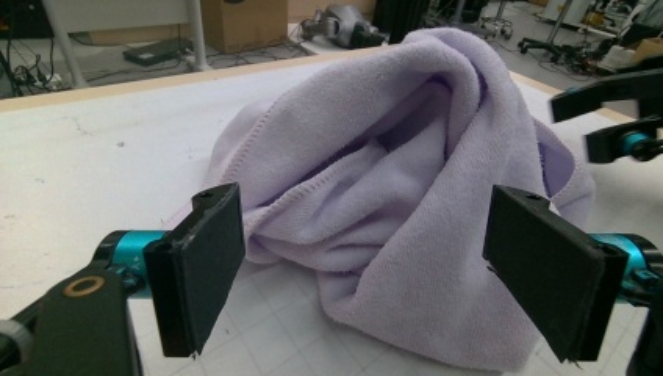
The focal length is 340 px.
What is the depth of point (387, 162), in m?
0.16
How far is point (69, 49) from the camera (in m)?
1.43
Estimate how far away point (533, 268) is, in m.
0.08
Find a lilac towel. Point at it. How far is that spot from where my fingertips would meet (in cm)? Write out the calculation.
Where the fingertips would meet: at (360, 210), depth ~ 11.4 cm
Lilac towel: at (366, 160), depth ~ 16.2 cm
Forward = object depth - fingertip depth = 16.2 - 11.4 = 4.8 cm
Right of the fingertips ~ 0.7 cm
Down from the fingertips ~ -2.0 cm
Total distance = sqrt(forward**2 + right**2 + down**2) = sqrt(4.8**2 + 0.7**2 + (-2.0)**2) = 5.2 cm
